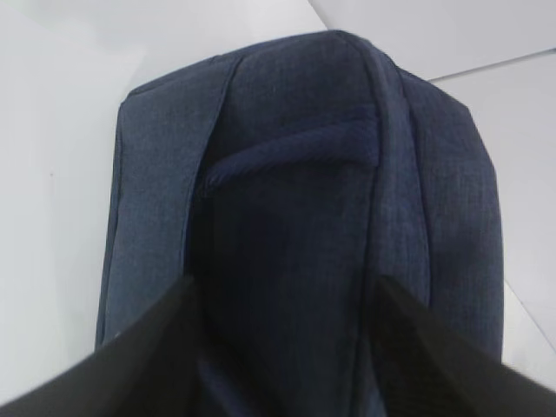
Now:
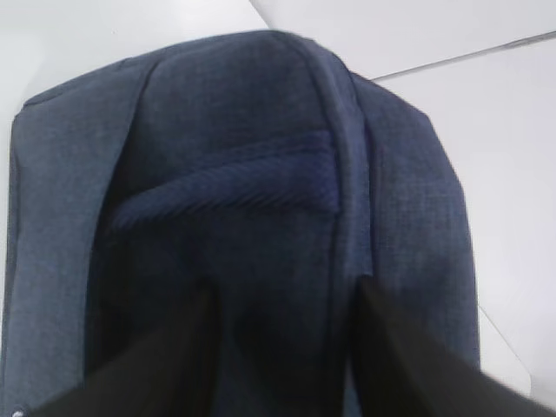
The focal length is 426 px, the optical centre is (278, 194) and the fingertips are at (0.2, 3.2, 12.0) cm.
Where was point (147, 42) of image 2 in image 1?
[222, 43]
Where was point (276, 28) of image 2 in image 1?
[335, 29]
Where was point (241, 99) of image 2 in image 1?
[310, 83]
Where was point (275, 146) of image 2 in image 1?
[333, 116]
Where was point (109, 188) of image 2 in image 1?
[204, 153]
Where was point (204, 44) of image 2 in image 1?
[281, 43]
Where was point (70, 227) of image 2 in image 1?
[171, 185]
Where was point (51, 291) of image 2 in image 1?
[154, 235]
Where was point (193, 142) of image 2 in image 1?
[270, 118]
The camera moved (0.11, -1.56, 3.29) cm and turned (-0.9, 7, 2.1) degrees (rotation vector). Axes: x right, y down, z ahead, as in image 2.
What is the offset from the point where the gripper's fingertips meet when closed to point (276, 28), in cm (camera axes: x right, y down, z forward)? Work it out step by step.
Same point in image 1: (335, 29)
Lens distortion: small
With the camera's turn undone = (335, 29) rotated by (0.9, -7, -2.1) degrees = (277, 22)
Disparity in y = 22 - 28 = -6 px, too small to triangulate
Depth by eye: about 33.5 cm
Right of the camera = (x - centre x) * depth / focal length = (276 - 278) * 33.5 / 426 = -0.2 cm
Down from the camera = (y - centre y) * depth / focal length = (28 - 194) * 33.5 / 426 = -13.1 cm
Offset = (right, down, depth) - fingertips = (-0.2, -13.1, 33.5) - (0.2, 3.2, 12.0) = (-0.4, -16.3, 21.5) cm
Between the fingers? no
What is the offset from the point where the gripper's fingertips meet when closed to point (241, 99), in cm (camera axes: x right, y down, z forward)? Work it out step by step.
Same point in image 1: (310, 83)
Lens distortion: small
With the camera's turn undone = (310, 83) rotated by (0.9, -7, -2.1) degrees = (254, 76)
Disparity in y = 76 - 99 = -23 px
Pixels from centre = 76 - 194 = -118 px
Depth = (focal length * move down - pixels from centre * move ahead) / disparity = (426 * (-1.56) - (-118) * 3.29) / (-23) = (-664.56 - (-388.22)) / (-23) = -276.34 / (-23) = 12.0 cm
Right of the camera = (x - centre x) * depth / focal length = (241 - 278) * 12.0 / 426 = -1.0 cm
Down from the camera = (y - centre y) * depth / focal length = (99 - 194) * 12.0 / 426 = -2.7 cm
Offset = (right, down, depth) - fingertips = (-1.0, -2.7, 12.0) - (0.2, 3.2, 12.0) = (-1.2, -5.9, 0.0) cm
Between the fingers? no
